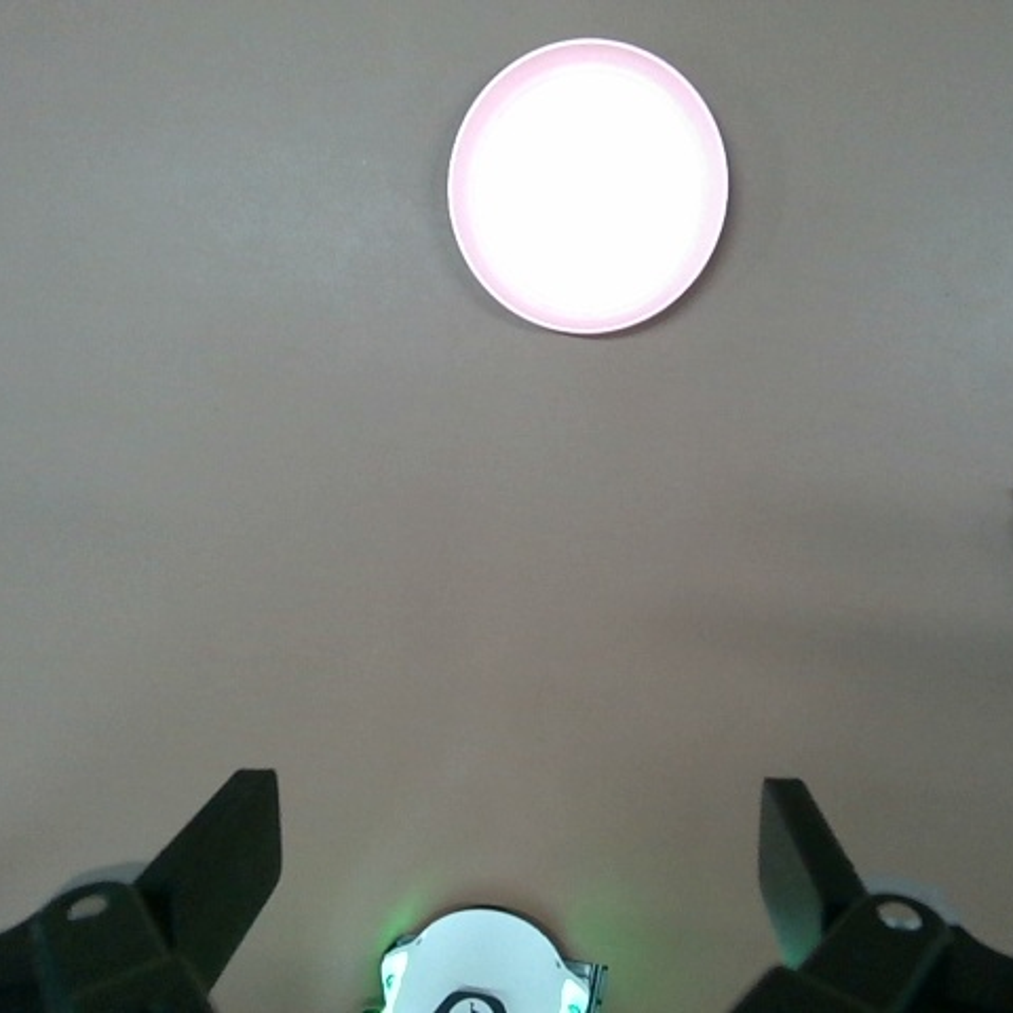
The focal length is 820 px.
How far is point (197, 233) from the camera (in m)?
0.623
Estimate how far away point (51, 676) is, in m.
0.708
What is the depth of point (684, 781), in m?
0.690
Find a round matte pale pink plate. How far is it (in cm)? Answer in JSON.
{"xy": [587, 169], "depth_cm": 59.1}
